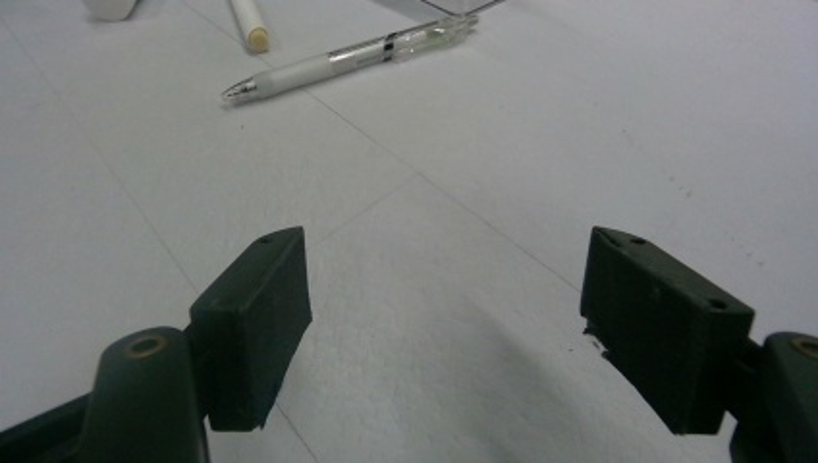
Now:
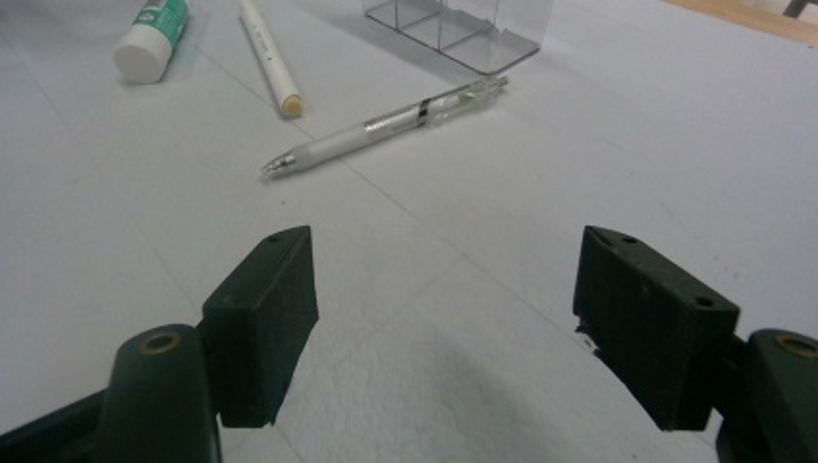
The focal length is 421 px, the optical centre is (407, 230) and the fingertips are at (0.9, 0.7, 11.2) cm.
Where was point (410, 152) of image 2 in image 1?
[375, 85]
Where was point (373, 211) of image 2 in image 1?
[332, 135]
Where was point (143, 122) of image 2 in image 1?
[108, 56]
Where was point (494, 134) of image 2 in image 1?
[460, 68]
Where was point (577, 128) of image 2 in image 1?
[545, 64]
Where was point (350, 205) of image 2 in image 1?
[309, 129]
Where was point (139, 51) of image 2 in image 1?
out of view
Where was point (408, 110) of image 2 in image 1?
[373, 43]
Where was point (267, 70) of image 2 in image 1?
[235, 5]
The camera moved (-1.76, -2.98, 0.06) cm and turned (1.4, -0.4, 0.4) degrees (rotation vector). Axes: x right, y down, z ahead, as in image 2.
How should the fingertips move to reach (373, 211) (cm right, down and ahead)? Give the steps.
Match in image 1: (332, 135)
Lens distortion: small
Without the rotation = (332, 135) rotated by (-1.4, 0.4, -0.4) degrees = (335, 146)
Disparity in y = 146 - 211 = -65 px
Pixels from centre = 146 - 230 = -84 px
Depth = (focal length * move down - pixels from centre * move ahead) / disparity = (421 * (-2.98) - (-84) * 0.06) / (-65) = (-1254.58 - (-5.04)) / (-65) = -1249.54 / (-65) = 19.2 cm
Right of the camera = (x - centre x) * depth / focal length = (373 - 407) * 19.2 / 421 = -1.6 cm
Down from the camera = (y - centre y) * depth / focal length = (211 - 230) * 19.2 / 421 = -0.9 cm
From the fingertips = (right, down, depth) - fingertips = (-1.6, -0.9, 19.2) - (0.9, 0.7, 11.2) = (-2.5, -1.6, 8.0) cm
Between the fingers? no
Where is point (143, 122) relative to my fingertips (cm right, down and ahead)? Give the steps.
Match in image 1: (108, 56)
Lens distortion: small
Without the rotation = (108, 56) rotated by (-1.4, 0.4, -0.4) degrees = (114, 71)
Disparity in y = 71 - 122 = -51 px
Pixels from centre = 71 - 230 = -159 px
Depth = (focal length * move down - pixels from centre * move ahead) / disparity = (421 * (-2.98) - (-159) * 0.06) / (-51) = (-1254.58 - (-9.54)) / (-51) = -1245.04 / (-51) = 24.4 cm
Right of the camera ~ -15.5 cm
Down from the camera ~ -6.3 cm
From the fingertips = (right, down, depth) - fingertips = (-15.5, -6.3, 24.4) - (0.9, 0.7, 11.2) = (-16.4, -7.0, 13.2) cm
Between the fingers? no
